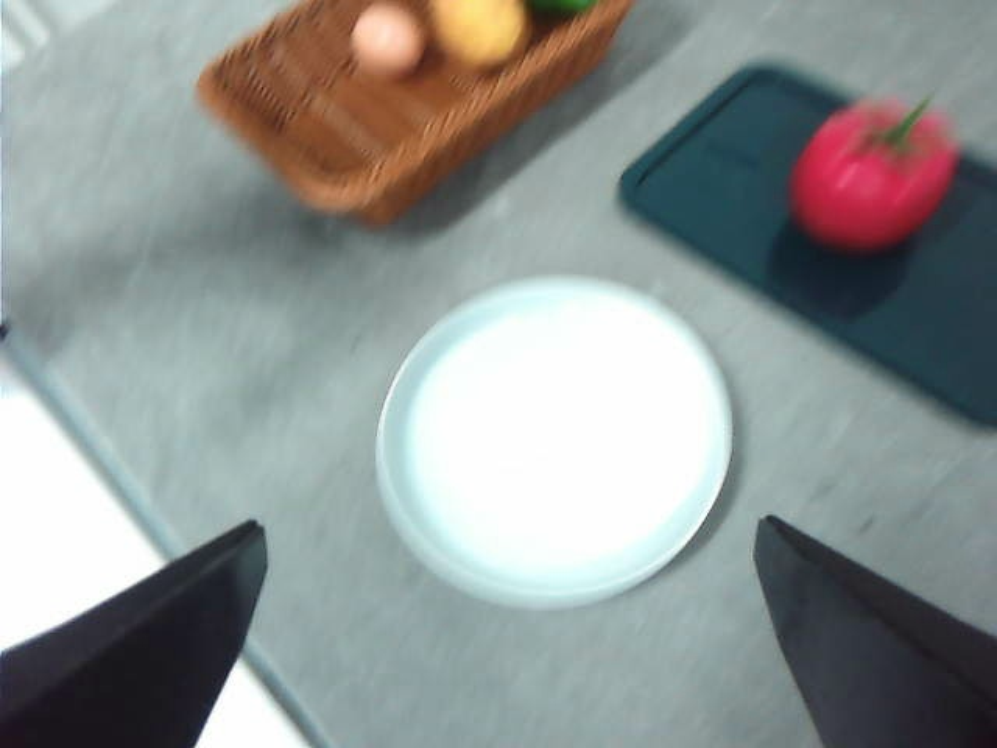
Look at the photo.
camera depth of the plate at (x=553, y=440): 385 mm
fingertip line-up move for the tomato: right: 183 mm; up: 35 mm
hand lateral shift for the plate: right: 23 mm
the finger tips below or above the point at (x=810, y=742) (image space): above
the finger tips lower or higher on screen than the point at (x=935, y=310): lower
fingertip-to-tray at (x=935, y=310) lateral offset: right: 231 mm
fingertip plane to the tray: 266 mm
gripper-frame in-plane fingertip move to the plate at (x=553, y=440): right: 23 mm; down: 102 mm
